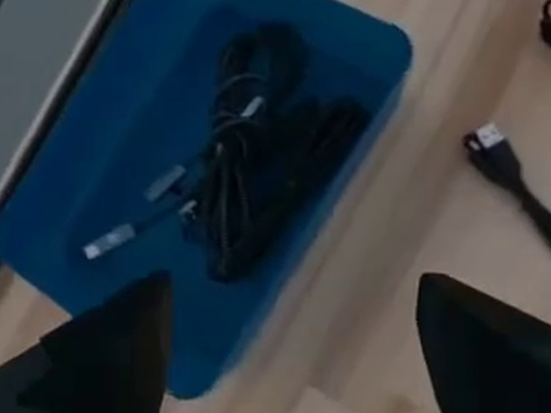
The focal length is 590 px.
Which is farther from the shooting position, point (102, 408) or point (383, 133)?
point (383, 133)

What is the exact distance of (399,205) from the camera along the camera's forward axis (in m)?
0.397

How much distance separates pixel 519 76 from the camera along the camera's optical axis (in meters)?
0.395

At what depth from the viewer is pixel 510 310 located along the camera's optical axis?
8.9 cm

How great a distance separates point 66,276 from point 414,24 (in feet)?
1.031

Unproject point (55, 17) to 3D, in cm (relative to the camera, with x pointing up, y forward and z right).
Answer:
(51.5, 156.2, -60.0)

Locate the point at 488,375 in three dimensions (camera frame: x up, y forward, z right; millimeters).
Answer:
(-24, 83, 30)

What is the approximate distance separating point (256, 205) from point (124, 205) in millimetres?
112

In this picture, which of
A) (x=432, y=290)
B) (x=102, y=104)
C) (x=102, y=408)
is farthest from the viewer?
(x=102, y=104)

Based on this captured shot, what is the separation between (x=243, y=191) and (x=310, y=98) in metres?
0.084

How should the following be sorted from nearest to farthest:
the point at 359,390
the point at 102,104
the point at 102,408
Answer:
the point at 102,408
the point at 359,390
the point at 102,104

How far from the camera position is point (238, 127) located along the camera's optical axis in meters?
0.387

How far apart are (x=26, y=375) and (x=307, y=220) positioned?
0.341m

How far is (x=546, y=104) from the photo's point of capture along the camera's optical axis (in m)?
0.388

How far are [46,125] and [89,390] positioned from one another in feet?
1.430

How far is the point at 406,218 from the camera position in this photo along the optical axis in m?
0.395

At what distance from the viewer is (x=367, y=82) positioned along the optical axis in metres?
0.406

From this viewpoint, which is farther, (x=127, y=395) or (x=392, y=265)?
(x=392, y=265)

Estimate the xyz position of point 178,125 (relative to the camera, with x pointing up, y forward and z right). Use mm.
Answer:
(62, 444, -74)

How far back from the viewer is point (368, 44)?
37.7 centimetres

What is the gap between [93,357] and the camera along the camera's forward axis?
2.75 inches

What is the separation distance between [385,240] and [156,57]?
0.715ft
